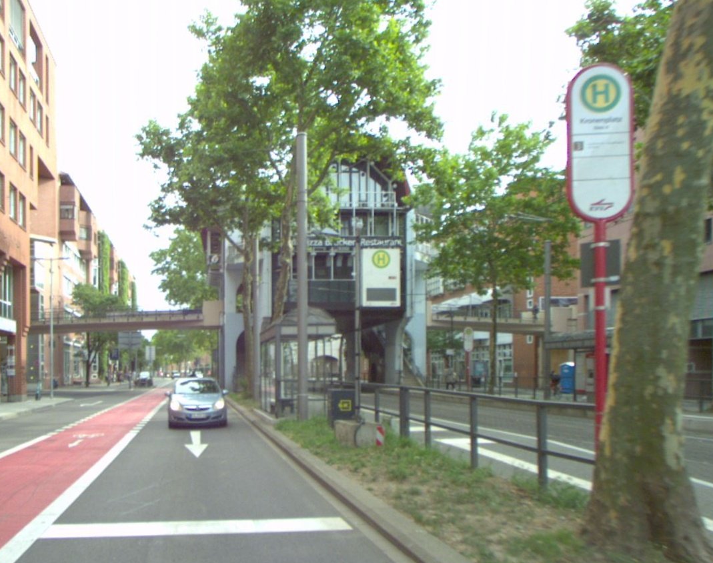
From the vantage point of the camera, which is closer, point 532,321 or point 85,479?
point 85,479

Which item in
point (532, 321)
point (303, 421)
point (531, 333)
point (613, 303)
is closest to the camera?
point (613, 303)

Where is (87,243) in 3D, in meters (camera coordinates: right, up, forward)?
(-31.29, 4.84, 66.79)

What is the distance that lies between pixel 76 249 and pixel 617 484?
222ft

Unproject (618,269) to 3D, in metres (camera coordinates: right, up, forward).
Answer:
(2.07, 0.05, 5.91)

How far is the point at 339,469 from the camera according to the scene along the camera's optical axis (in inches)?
362

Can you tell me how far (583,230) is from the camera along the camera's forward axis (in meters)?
6.02

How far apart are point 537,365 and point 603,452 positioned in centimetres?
5366

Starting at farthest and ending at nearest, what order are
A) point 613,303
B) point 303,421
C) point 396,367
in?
point 396,367, point 303,421, point 613,303

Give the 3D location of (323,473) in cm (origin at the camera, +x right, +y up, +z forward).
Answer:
(-52, -282, 885)

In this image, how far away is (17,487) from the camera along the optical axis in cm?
779

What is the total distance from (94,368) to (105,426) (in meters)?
56.8

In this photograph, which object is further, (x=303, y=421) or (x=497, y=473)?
(x=303, y=421)

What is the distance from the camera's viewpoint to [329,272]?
4043cm

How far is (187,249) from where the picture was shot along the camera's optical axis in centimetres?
6214

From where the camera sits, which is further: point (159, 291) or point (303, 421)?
point (159, 291)

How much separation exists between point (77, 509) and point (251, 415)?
13158 millimetres

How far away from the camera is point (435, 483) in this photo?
297 inches

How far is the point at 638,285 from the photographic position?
16.1 ft

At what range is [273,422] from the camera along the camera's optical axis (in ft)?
51.2

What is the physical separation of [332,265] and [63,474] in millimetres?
30776

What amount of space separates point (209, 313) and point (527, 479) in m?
38.6

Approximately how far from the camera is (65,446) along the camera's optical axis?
12.7 m
